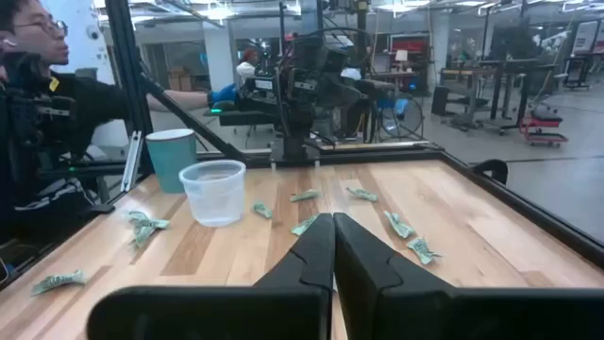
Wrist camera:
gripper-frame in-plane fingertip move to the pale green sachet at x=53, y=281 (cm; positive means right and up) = -31.3, -19.6
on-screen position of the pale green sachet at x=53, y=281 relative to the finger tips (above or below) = below
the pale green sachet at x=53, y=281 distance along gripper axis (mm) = 200
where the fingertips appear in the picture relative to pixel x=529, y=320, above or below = above
